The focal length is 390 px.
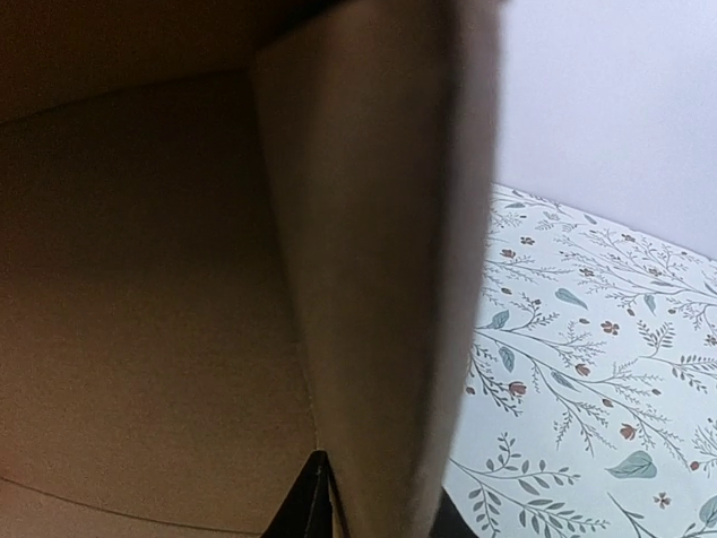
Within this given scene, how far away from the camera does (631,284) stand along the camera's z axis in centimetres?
30.3

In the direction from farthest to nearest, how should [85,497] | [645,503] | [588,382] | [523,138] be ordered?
[523,138] → [588,382] → [645,503] → [85,497]

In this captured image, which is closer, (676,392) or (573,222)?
(676,392)

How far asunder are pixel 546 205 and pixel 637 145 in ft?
0.477

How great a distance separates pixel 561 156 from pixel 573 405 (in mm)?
356

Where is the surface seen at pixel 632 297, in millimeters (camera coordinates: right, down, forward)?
(246, 26, 286)

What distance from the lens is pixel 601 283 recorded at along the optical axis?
1.004 feet

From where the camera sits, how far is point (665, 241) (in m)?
0.373

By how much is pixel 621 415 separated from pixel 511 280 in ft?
0.504

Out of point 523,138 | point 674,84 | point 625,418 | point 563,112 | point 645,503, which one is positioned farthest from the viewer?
point 523,138

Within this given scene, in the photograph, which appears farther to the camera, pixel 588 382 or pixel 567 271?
pixel 567 271

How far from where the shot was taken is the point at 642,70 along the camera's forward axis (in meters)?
0.319

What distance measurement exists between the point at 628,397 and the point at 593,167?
1.072 feet

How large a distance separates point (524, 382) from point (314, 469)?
0.182m

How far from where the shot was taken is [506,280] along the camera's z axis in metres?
0.316

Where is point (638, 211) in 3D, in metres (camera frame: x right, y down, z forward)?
(0.351, -0.071, 0.393)

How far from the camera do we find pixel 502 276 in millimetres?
320

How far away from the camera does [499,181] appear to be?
51.6 cm

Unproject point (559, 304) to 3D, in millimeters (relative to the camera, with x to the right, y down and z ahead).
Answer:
(163, 29, 284)

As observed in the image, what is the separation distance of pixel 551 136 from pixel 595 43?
138 millimetres

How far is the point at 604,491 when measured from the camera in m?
0.149

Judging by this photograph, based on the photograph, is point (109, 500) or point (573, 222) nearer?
point (109, 500)

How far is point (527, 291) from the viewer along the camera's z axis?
0.990 ft
